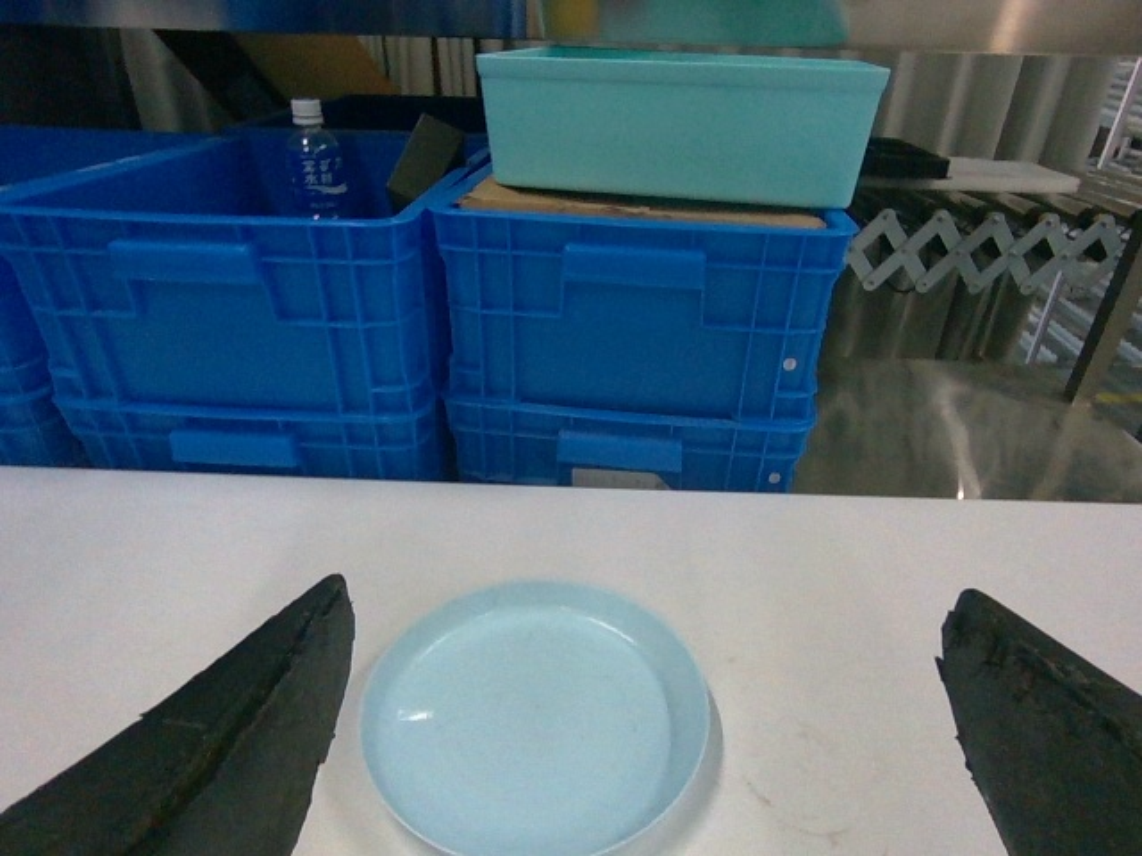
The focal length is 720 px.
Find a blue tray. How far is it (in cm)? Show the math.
Position in the image: (537, 719)
Edge pixels: (361, 718), (716, 718)
Apparent size = 716 - 361 = 355 px
Actual size ≈ 18.7 cm
Depth = focal length · actual size / apparent size = 720 · 18.7 / 355 = 37.9 cm
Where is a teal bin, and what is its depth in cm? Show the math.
Position in the image: (678, 122)
Edge pixels: (486, 115), (868, 136)
Apparent size = √((868 - 486)² + (136 - 115)²) = 383 px
Actual size ≈ 29.6 cm
Depth = focal length · actual size / apparent size = 720 · 29.6 / 383 = 55.6 cm
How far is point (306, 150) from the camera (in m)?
0.773
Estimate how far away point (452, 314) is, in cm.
56.4
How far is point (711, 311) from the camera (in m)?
0.544
